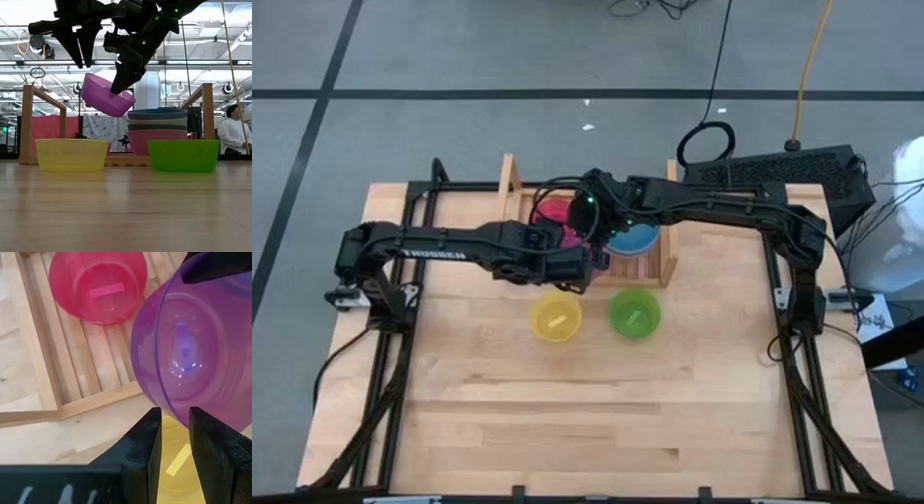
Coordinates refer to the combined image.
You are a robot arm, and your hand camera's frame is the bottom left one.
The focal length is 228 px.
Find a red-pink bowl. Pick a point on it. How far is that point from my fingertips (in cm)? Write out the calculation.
Where the fingertips would meet: at (177, 419), depth ≈ 11.0 cm
Red-pink bowl: at (97, 283), depth ≈ 31.4 cm
Forward = object depth − fingertip depth = 31.4 − 11.0 = 20.4 cm
Right of the fingertips ≈ -9.2 cm
Down from the fingertips ≈ -15.3 cm
Total distance = √(forward² + right² + down²) = √(20.4² + (-9.2)² + (-15.3)²) = 27.1 cm
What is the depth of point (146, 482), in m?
0.059
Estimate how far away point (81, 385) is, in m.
0.301
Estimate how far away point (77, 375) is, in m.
0.302
